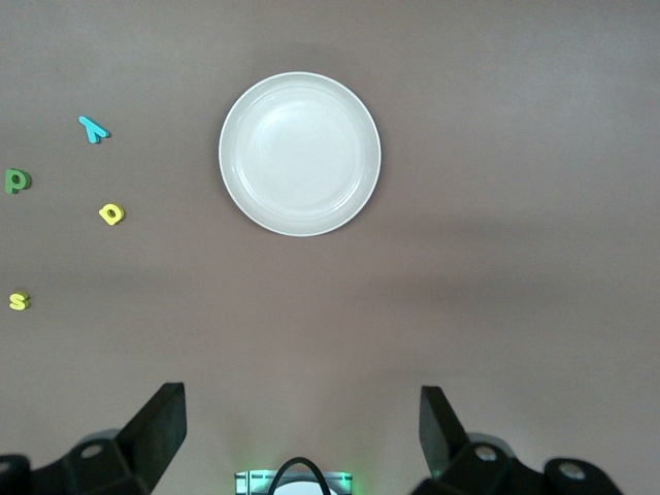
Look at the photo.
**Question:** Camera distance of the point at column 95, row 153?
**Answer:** 503mm

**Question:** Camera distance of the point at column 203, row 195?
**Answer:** 525mm

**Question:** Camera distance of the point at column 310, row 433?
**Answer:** 646mm

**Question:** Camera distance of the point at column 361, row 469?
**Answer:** 672mm

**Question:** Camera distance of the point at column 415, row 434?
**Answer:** 653mm

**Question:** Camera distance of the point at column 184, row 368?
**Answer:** 603mm

